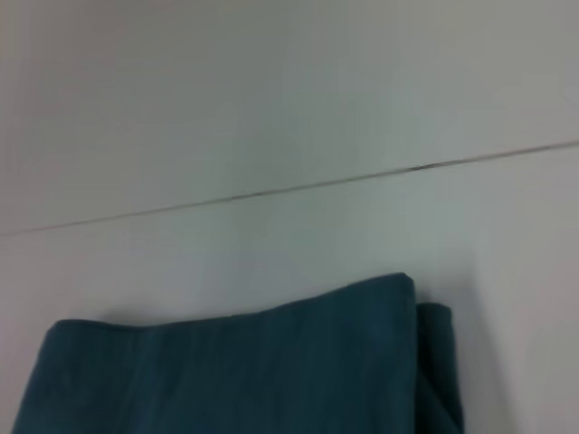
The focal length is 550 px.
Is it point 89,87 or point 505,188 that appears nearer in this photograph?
point 505,188

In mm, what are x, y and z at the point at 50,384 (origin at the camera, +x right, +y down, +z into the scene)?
(-150, 102, 340)

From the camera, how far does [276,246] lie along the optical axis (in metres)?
0.35

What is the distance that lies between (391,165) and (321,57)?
0.422ft

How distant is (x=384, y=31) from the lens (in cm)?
40.4

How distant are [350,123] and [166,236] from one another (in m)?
0.15

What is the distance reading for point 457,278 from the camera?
0.930 ft

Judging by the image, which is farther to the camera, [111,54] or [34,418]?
[111,54]

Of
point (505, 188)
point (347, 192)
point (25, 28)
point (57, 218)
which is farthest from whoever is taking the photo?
point (25, 28)

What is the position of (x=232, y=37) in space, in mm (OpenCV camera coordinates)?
(-55, -161, 489)

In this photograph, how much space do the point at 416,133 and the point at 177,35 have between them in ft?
0.97

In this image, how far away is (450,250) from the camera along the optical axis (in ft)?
0.96

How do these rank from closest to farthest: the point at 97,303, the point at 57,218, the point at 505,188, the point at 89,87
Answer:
1. the point at 505,188
2. the point at 97,303
3. the point at 57,218
4. the point at 89,87

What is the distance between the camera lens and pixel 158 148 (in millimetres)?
457

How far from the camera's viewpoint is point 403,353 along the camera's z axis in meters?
0.24

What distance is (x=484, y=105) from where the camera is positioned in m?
0.33

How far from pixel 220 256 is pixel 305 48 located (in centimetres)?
18.4

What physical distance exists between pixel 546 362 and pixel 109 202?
1.118 feet

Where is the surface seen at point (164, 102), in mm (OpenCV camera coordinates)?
(-116, -103, 487)

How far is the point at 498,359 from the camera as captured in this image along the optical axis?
0.26 m

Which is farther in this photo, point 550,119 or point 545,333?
point 550,119

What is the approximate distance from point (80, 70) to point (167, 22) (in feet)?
0.37

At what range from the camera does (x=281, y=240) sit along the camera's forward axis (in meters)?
0.35
